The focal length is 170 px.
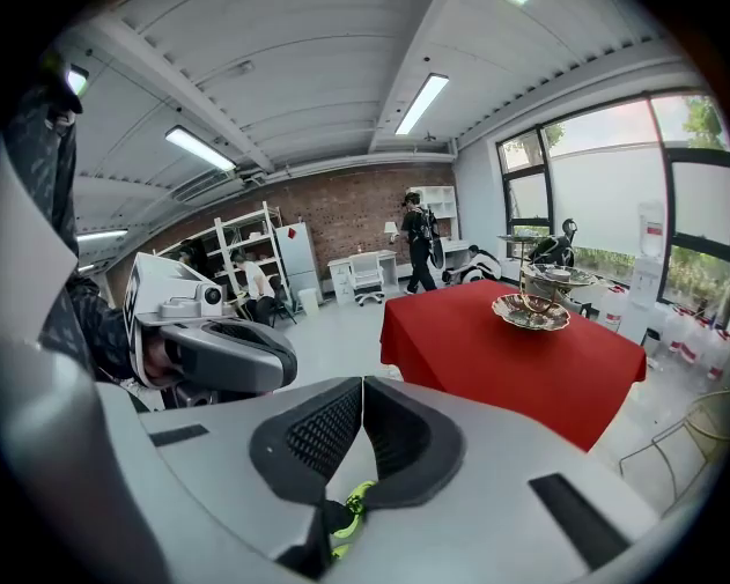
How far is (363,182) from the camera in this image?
327.4 cm

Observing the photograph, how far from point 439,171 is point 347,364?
4.281m

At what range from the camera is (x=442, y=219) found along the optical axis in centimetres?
358.9

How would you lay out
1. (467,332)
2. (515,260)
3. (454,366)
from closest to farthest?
(454,366) → (467,332) → (515,260)

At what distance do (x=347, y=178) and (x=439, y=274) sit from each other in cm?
269.9

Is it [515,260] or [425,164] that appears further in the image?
[425,164]

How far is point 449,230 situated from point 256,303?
13.525ft

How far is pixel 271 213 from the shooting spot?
2.938 m

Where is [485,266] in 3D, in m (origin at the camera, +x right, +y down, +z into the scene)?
(2.049, -0.436, 2.630)

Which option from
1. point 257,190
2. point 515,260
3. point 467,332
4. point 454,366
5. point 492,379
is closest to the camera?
point 492,379

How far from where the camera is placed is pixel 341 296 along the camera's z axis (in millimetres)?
3169

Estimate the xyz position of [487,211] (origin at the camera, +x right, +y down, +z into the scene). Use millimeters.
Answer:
(2338, -1551, 2771)

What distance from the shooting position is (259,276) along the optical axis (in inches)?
97.25

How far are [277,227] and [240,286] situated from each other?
55.03 inches

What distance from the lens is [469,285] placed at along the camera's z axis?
0.849 metres

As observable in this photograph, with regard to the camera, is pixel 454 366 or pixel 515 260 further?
pixel 515 260

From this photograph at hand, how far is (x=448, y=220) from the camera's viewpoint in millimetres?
3610

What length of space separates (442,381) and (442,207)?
3.932m

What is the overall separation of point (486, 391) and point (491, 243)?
3.583 m

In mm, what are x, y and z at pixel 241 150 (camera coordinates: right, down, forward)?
(-1776, -2025, 1792)

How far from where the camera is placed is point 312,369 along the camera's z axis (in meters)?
1.650

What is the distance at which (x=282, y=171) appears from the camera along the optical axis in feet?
8.673

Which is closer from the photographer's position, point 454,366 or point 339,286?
point 454,366
